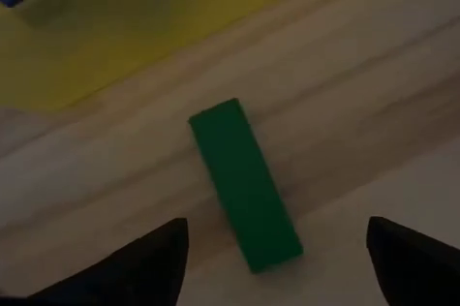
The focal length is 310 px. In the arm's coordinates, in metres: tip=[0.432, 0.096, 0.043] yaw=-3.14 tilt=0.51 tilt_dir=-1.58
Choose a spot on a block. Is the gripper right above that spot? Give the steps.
Block: pixel (245, 184)
Going straight down, the gripper lands at: (272, 231)
Error right in the image ≈ -0.012 m
Error up in the image ≈ 0.021 m
Image right, in the arm's axes = (cos(yaw), sin(yaw)) = (cos(-3.14), sin(-3.14)) = (-1.000, -0.002)
Image up, in the arm's axes = (-sin(yaw), cos(yaw)) = (0.002, -1.000)
Move = error right × image right + error up × image up = -0.012 × (-1.000, -0.002) + 0.021 × (0.002, -1.000) = (0.012, -0.021) m
Goal = tip + move = (0.432, 0.096) + (0.012, -0.021) = (0.444, 0.075) m
Length of the move = √(0.012² + (-0.021)²) = 0.024 m
Lined up (within 0.02 m)? 0.024 ≥ 0.02, so no
